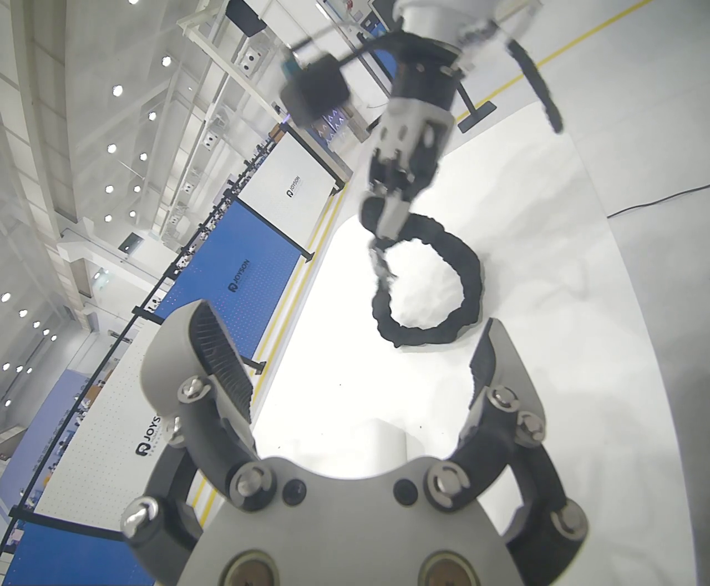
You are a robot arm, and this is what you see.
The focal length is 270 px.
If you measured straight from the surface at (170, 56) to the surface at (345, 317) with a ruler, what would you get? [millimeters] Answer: 6140 mm
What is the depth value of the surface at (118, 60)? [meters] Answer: 3.543 m
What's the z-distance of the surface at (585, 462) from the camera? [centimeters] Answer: 17.9 cm
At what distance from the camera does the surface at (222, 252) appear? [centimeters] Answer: 258.1 cm
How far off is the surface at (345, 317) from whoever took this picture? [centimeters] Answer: 51.9 cm
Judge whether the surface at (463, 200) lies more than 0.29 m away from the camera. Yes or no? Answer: yes
